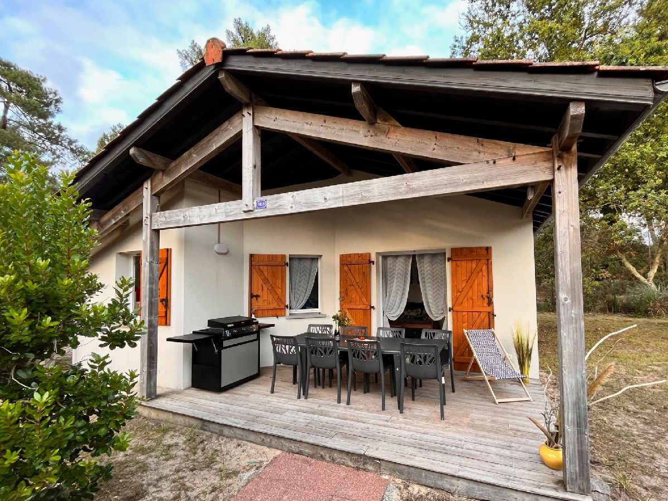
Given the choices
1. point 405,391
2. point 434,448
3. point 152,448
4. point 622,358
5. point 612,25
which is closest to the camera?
point 434,448

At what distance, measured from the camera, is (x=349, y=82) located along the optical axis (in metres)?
2.81

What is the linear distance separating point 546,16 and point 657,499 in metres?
12.5

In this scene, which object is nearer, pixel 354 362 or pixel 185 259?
pixel 354 362

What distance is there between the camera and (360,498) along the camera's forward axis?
241cm

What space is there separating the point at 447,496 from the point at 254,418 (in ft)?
6.79

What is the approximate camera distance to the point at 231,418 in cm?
359

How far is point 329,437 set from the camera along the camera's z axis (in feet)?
10.1

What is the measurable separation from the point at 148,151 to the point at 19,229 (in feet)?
8.32

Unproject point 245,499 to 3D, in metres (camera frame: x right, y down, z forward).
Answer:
(-0.66, 1.88, 2.50)

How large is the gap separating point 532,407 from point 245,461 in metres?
3.20

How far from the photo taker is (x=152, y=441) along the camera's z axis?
139 inches

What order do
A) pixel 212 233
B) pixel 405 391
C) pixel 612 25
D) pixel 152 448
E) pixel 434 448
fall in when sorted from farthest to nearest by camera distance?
pixel 612 25, pixel 212 233, pixel 405 391, pixel 152 448, pixel 434 448

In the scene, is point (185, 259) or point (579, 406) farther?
point (185, 259)

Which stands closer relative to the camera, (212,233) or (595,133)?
(595,133)

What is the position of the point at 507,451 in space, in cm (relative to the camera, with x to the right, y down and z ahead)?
(149, 172, 275)

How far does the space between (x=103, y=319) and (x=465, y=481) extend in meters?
2.83

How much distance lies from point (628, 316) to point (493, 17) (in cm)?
1096

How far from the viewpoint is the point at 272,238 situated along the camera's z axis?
6080mm

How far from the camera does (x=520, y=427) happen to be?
10.5 feet

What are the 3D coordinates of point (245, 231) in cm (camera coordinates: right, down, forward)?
(-155, -33, 581)

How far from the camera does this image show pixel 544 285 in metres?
12.7

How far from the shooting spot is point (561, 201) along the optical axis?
229cm
